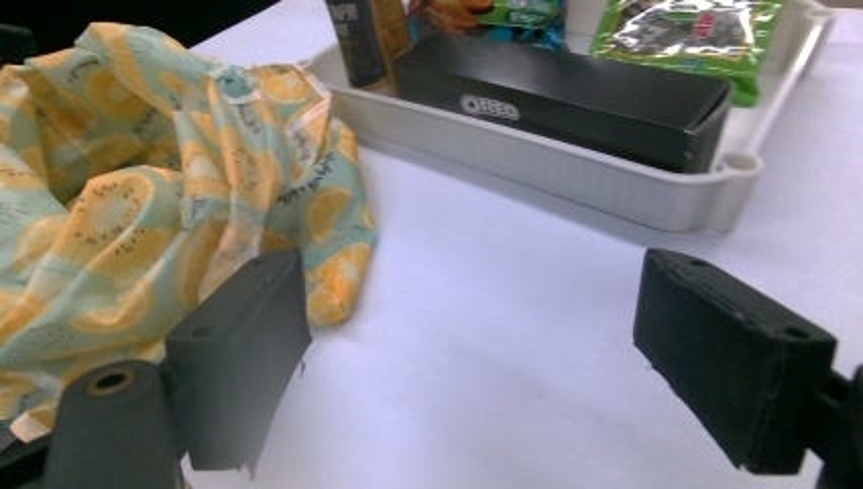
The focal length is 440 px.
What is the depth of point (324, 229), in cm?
24.7
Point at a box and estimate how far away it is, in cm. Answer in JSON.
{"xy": [640, 113], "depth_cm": 20.3}
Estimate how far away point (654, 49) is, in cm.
29.7
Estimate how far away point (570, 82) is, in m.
0.231
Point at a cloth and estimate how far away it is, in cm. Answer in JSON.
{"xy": [226, 178], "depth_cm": 21.7}
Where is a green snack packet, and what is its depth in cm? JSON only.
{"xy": [697, 35], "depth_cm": 28.8}
